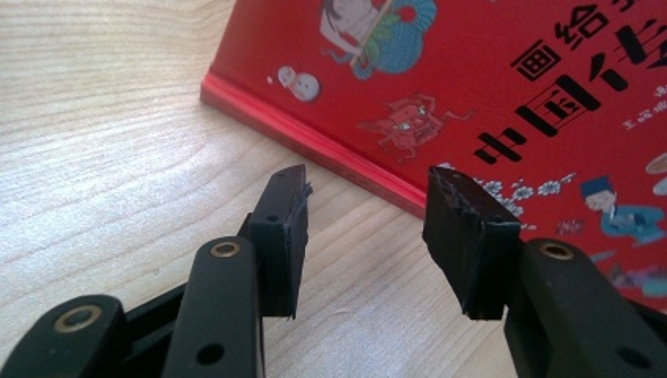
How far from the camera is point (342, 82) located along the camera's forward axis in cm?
10.8

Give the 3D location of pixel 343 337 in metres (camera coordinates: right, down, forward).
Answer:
(0.004, 0.052, 0.118)

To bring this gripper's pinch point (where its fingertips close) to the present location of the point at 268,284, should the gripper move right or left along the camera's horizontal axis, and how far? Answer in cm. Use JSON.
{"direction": "left", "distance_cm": 2.4}

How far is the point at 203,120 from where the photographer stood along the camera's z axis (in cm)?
11.5

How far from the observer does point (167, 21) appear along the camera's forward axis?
118 mm

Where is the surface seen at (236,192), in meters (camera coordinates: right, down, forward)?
(-0.032, 0.001, 0.114)

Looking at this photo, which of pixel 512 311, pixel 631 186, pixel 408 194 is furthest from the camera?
pixel 408 194

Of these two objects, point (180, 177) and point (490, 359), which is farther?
point (490, 359)

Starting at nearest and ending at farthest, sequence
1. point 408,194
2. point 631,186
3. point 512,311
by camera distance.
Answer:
point 512,311, point 631,186, point 408,194

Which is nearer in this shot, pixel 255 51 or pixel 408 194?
pixel 255 51

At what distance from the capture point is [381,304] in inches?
5.05

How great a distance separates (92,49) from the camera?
4.12 inches

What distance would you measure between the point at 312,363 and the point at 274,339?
1.5 centimetres

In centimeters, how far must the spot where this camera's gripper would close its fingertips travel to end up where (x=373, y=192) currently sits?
2.8

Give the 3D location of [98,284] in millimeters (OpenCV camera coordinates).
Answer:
(-63, 26, 91)

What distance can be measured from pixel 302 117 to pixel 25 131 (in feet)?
0.257

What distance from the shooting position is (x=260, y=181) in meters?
0.119

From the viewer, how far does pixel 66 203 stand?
9.2 centimetres

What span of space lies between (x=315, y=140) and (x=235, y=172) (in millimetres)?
30

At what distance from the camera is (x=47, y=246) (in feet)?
0.290

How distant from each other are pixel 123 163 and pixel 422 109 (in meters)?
0.089

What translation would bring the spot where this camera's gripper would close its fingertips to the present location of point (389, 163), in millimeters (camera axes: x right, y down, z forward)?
(11, -12, 15)

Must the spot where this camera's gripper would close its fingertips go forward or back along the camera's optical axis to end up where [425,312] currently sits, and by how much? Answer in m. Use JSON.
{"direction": "forward", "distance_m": 0.025}

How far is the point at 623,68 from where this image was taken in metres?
0.084

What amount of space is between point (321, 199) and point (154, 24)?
0.083m

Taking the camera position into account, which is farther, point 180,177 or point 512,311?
point 180,177

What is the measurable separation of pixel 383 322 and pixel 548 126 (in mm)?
85
